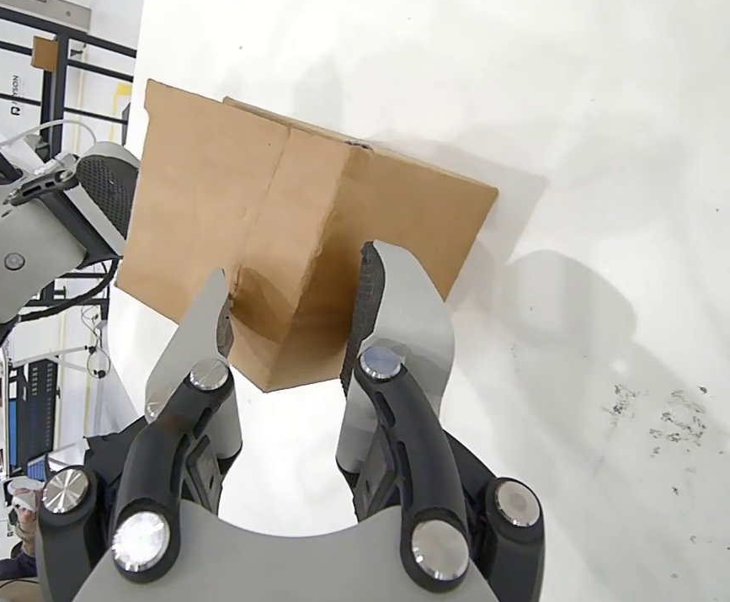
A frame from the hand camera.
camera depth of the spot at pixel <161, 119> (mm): 123
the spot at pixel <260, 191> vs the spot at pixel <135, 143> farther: spot at pixel <135, 143>
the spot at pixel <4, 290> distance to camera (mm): 159
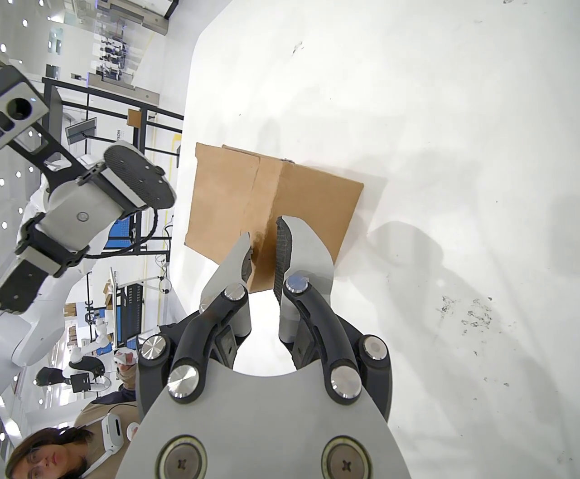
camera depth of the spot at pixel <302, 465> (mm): 45
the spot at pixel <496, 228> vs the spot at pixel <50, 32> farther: spot at pixel <50, 32>
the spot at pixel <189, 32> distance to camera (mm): 2430
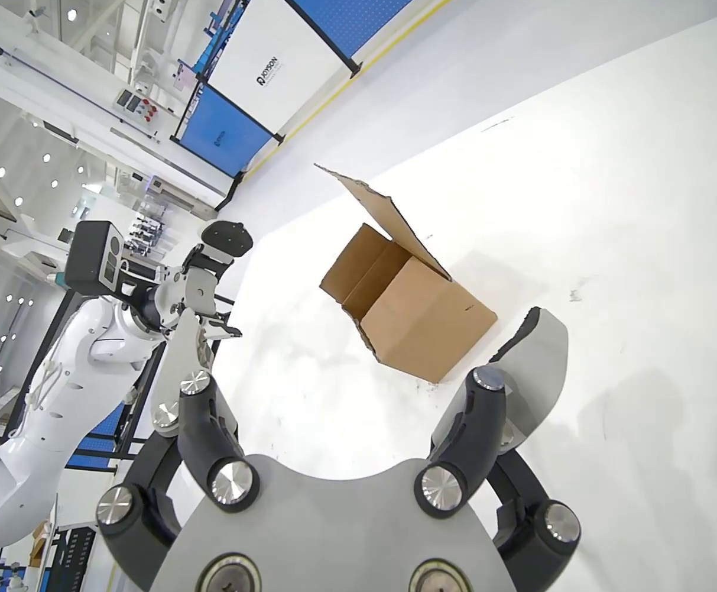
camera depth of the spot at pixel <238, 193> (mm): 4021
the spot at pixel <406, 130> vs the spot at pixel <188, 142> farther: spot at pixel <188, 142>
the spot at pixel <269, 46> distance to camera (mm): 2381
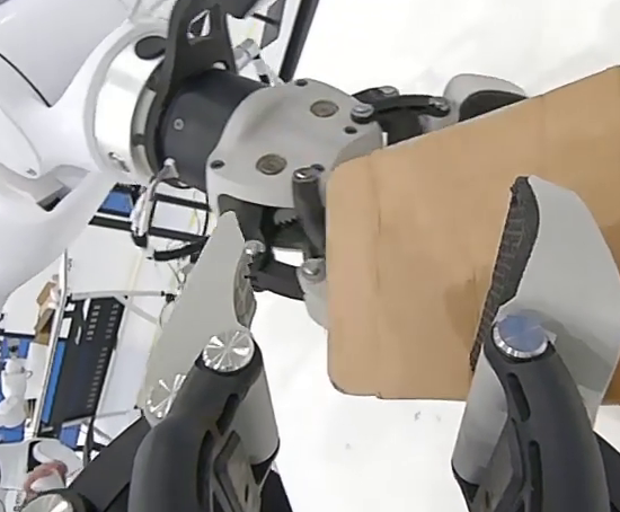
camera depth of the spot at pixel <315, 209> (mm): 197
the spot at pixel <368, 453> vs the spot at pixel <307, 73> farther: spot at pixel <307, 73>
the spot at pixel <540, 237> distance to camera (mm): 93
